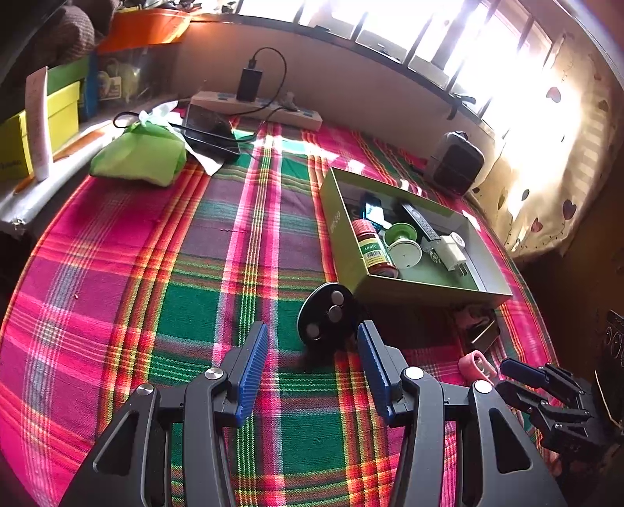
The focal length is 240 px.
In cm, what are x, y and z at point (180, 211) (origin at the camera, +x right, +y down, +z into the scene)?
(-11.2, -4.6, 18.1)

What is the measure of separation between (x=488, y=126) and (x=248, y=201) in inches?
29.60

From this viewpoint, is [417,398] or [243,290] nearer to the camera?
[417,398]

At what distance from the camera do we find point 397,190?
0.271m

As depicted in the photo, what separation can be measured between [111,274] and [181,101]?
404 mm

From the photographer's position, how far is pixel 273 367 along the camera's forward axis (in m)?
0.132

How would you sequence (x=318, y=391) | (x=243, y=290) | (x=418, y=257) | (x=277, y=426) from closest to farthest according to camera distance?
(x=277, y=426) < (x=318, y=391) < (x=243, y=290) < (x=418, y=257)

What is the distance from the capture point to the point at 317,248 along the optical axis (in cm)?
20.6

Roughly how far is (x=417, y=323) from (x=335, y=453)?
0.420 ft

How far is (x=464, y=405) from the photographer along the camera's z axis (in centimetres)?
5.9

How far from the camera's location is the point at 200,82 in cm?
39.8

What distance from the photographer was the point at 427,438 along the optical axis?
46mm

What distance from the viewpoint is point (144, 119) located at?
14.4 centimetres

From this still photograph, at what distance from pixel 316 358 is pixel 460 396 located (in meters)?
0.095

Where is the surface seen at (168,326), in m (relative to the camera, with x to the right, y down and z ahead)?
(-0.086, 0.037, 0.124)

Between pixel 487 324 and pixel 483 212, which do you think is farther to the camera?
pixel 483 212

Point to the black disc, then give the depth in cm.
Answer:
(327, 313), 14.2 cm

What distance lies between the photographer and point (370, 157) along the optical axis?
41.9 cm
